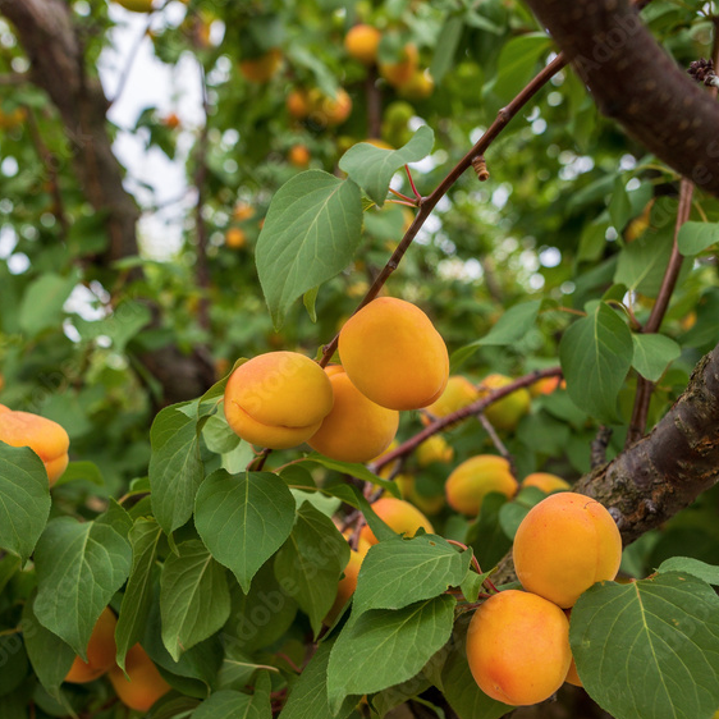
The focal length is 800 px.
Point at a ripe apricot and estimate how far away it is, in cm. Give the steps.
Position in the image: (518, 647)
Edges: (511, 590), (526, 704)
Size in the image = sqrt((526 - 511)^2 + (704 - 590)^2) = 115 px
Actual size: about 4.6 cm
Depth = focal length * actual size / size in the image = 800 * 4.6 / 115 = 32.0 cm
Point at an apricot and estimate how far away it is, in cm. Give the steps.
Position in the image: (566, 548)
Edges: (529, 591), (603, 505)
Size in the image = sqrt((603 - 529)^2 + (591 - 505)^2) = 113 px
Actual size: about 4.8 cm
Depth = focal length * actual size / size in the image = 800 * 4.8 / 113 = 34.0 cm
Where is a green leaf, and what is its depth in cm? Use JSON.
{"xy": [656, 655], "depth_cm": 29.9}
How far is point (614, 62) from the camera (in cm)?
22.6
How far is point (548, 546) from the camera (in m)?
0.335
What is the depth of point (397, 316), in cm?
34.7
